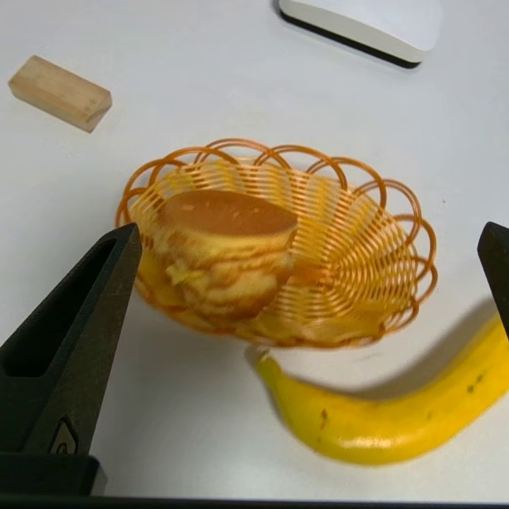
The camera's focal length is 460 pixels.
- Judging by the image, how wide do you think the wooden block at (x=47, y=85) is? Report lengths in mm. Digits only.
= 33
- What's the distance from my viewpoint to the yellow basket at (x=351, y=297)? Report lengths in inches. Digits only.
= 11.0
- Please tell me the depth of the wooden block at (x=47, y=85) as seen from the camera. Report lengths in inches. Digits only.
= 12.6
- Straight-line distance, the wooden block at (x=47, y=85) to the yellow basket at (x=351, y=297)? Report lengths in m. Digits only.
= 0.255
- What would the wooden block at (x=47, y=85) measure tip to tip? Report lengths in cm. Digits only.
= 6.6
